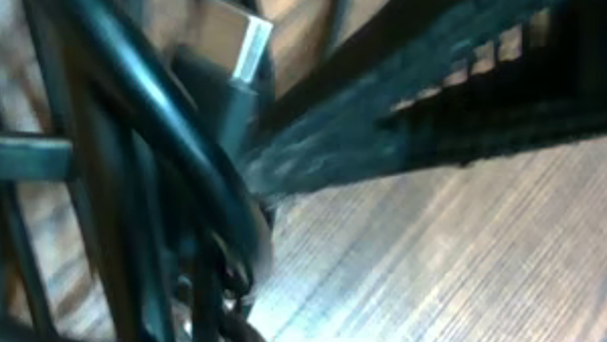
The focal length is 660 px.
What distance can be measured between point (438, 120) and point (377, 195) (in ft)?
0.269

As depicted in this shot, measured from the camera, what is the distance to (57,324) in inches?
6.01

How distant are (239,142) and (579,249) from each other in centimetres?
18.4

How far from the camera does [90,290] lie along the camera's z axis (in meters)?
0.157

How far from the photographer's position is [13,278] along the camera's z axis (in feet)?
0.477

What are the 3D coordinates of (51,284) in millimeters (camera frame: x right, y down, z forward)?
(-61, 28, 152)

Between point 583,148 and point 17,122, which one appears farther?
point 583,148

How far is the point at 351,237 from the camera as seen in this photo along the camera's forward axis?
19.9 centimetres

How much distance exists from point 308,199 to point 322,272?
0.022 meters

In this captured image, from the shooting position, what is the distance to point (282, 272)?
0.186 meters

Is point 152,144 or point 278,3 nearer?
point 152,144

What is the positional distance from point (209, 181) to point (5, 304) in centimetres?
9.3

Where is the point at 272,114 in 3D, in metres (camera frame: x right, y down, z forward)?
(-0.006, -0.009, 0.109)

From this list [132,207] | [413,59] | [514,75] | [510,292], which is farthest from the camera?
[510,292]

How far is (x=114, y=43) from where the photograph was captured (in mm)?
67

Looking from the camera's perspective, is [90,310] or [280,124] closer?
[280,124]

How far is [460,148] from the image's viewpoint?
0.125m

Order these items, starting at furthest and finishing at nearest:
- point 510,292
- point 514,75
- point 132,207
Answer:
point 510,292, point 514,75, point 132,207

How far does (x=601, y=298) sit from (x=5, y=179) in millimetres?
213

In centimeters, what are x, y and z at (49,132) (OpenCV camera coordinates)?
(-6.1, -0.9, 15.1)

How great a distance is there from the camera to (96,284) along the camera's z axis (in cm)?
15.8

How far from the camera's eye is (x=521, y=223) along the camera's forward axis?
23.5cm

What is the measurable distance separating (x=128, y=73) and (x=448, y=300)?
17.1 cm
